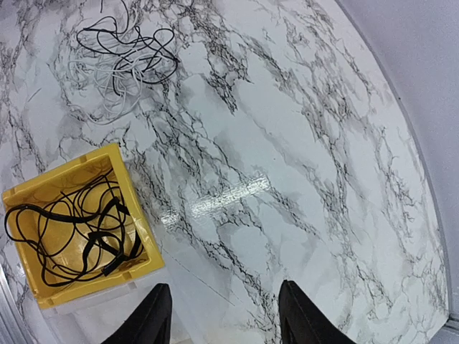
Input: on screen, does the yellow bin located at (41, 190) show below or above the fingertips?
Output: Above.
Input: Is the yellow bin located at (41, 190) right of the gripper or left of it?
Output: Left.
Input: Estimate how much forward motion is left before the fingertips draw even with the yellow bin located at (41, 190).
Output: 0.111 m.
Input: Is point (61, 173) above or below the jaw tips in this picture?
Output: Above.
